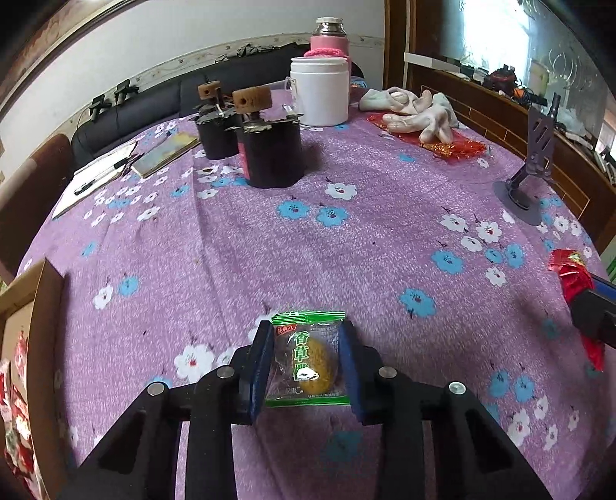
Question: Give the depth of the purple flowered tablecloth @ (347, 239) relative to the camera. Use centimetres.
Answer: I'd say 16.7 cm.

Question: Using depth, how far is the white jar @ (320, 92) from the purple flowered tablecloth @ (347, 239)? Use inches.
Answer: 9.1 in or so.

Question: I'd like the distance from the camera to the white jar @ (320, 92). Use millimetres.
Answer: Its depth is about 256 mm.

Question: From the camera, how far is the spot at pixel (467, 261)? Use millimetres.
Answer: Maybe 149 mm.

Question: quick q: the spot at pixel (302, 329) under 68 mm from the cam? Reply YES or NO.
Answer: NO

